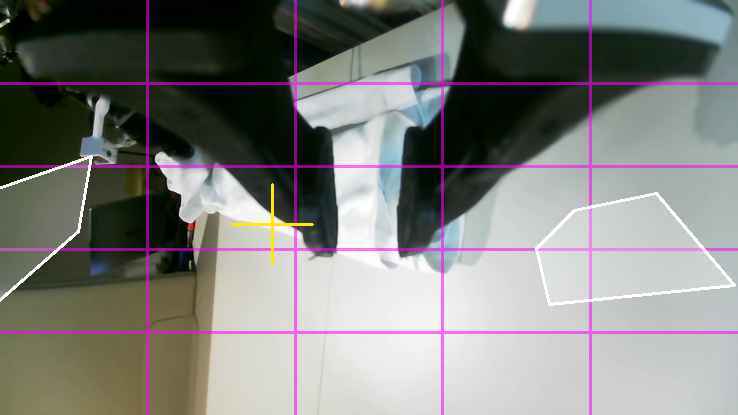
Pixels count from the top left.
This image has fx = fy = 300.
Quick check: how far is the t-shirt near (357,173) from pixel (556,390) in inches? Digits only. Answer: 7.5
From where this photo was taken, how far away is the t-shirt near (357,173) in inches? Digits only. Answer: 10.1
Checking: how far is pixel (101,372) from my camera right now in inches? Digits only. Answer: 28.2
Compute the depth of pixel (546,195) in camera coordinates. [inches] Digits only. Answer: 6.9
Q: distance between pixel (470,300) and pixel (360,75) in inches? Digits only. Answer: 8.7
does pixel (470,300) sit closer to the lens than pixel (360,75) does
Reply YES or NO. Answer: YES
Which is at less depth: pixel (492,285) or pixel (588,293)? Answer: pixel (588,293)
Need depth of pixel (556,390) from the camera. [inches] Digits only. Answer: 6.5
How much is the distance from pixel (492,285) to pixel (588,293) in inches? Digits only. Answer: 1.9
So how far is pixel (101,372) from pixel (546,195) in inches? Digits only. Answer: 38.8
